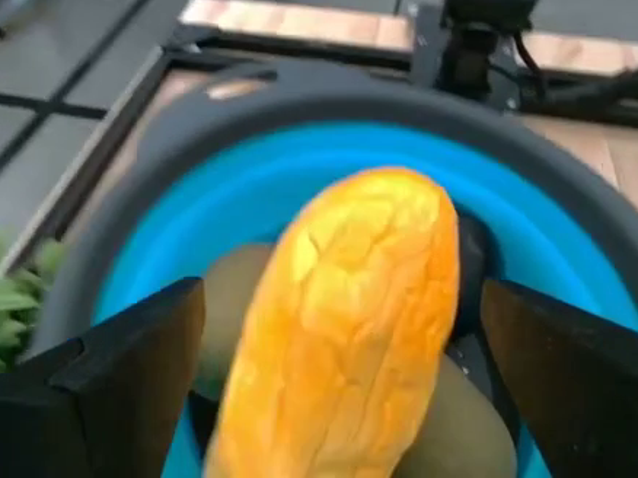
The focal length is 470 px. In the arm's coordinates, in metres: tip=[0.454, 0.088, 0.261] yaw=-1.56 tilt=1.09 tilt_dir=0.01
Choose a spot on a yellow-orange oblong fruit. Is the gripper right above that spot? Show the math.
Yellow-orange oblong fruit: at (344, 332)
Where the gripper would land: (345, 321)
Gap right in the picture ≈ 0.000 m
Gap up in the picture ≈ -0.002 m
Picture right, in the arm's axes = (cos(yaw), sin(yaw)) = (cos(-1.56), sin(-1.56)) = (0.011, -1.000)
Picture up, in the arm's axes = (-sin(yaw), cos(yaw)) = (1.000, 0.011)
Move = gap right × picture right + gap up × picture up = 0.000 × (0.011, -1.000) + (-0.002) × (1.000, 0.011) = (-0.002, 0.000) m
Target = tip + move = (0.454, 0.088) + (-0.002, 0.000) = (0.452, 0.088) m
Distance to move = √((-0.002)² + 0.000²) = 0.002 m
Lined up (within 0.02 m)? 0.002 < 0.02, so yes
